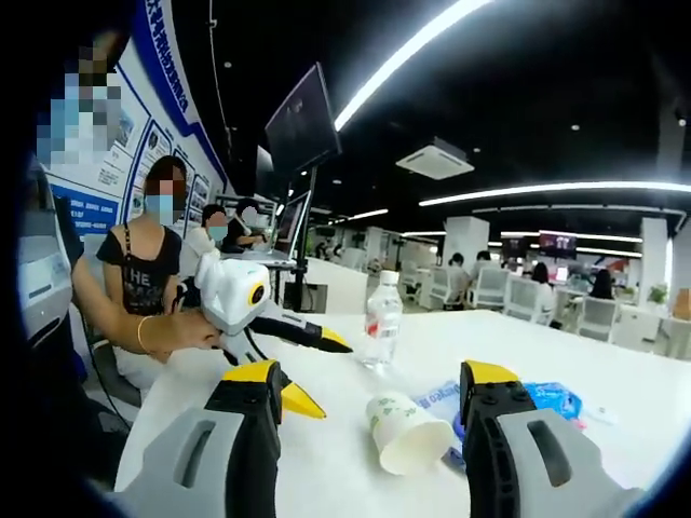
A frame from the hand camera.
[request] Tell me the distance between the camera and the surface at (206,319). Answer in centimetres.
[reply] Depth: 21.1 centimeters.
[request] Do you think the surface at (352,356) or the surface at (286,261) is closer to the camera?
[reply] Pretty sure it's the surface at (352,356).
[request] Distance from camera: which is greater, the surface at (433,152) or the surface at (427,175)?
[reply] The surface at (427,175), I'd say.
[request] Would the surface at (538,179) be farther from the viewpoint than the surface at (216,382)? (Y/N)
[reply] Y
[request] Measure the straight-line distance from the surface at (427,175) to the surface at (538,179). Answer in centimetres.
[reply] Somewhere around 220.4 centimeters.
